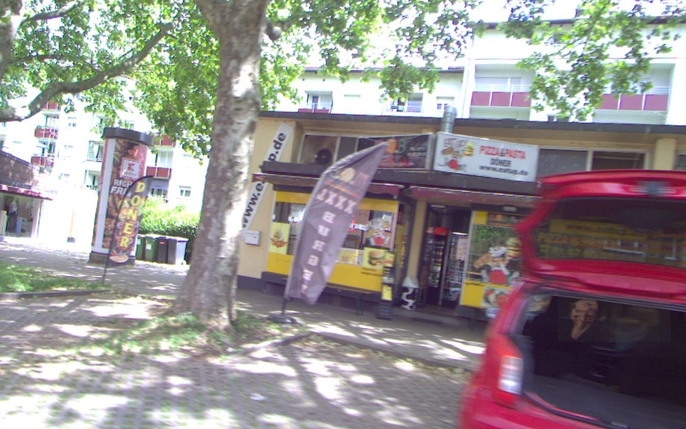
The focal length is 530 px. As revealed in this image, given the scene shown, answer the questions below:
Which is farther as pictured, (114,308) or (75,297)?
(75,297)

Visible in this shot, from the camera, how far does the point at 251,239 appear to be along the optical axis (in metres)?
13.0

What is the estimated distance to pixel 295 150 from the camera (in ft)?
43.3

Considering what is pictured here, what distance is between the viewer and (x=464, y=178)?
34.6 ft

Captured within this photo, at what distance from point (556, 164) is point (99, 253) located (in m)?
13.2

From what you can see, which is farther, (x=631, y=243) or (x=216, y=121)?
(x=216, y=121)

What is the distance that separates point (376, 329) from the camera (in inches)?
360

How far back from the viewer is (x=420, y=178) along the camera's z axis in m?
10.8

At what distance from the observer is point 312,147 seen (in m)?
13.2

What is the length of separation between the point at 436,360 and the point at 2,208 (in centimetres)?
2807

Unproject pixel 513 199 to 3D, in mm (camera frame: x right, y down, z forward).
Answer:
(3013, -245, 9735)

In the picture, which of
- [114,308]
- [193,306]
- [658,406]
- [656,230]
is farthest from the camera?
[114,308]

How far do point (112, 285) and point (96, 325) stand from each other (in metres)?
4.23

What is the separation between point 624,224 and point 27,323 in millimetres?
6831

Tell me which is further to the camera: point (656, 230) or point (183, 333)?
point (183, 333)

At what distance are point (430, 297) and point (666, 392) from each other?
10.9 metres

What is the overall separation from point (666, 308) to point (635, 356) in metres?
0.92

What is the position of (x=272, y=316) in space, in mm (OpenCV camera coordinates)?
(-1120, 1553, 8172)

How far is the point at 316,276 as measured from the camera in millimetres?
8298

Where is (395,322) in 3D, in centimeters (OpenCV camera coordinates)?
(104, 208, 1051)

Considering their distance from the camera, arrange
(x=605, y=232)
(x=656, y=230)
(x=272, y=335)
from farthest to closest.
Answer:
(x=272, y=335)
(x=605, y=232)
(x=656, y=230)

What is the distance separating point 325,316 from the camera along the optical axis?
32.6 feet

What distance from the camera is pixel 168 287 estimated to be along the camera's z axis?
11463 millimetres
